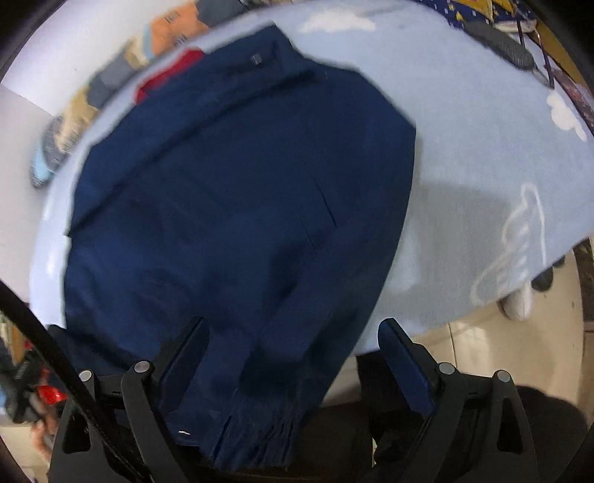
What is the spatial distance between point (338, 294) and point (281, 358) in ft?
0.185

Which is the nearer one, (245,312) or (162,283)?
(245,312)

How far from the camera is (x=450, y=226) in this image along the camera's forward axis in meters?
0.133

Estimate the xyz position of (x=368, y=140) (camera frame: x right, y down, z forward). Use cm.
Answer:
(5.8, -8.9, 15.2)

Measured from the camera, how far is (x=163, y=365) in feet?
0.224

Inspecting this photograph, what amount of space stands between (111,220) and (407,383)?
0.351 m

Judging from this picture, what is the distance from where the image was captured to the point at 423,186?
14.0 cm

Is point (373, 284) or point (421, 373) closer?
point (421, 373)

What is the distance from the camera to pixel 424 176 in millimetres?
140

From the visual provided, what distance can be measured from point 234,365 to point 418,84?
11.87 inches

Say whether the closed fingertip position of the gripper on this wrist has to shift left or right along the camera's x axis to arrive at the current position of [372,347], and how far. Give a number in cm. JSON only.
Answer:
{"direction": "right", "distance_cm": 5.4}

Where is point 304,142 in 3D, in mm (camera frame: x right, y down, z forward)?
(9, -93, 169)

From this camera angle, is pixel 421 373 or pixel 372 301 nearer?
pixel 421 373

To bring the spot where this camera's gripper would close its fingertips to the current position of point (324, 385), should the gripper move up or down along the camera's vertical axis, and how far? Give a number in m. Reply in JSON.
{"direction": "down", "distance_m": 0.058}

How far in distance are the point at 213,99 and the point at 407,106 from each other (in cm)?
20.6

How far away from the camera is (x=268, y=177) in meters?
0.173

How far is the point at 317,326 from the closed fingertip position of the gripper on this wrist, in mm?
18

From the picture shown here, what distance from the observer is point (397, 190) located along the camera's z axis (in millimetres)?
140

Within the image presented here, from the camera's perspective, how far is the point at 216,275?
0.173 meters

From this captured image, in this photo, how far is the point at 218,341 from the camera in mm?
169

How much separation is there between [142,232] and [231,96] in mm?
179

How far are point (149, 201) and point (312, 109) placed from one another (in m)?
0.200

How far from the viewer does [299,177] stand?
0.165m

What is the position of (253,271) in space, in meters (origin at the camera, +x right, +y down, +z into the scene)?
(-0.029, 0.011, 0.165)

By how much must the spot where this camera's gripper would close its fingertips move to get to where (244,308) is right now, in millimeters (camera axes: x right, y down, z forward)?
(-37, 3, 35)

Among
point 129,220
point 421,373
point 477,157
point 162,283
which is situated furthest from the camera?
point 129,220

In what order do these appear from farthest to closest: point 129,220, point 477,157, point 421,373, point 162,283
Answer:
point 129,220 → point 162,283 → point 477,157 → point 421,373
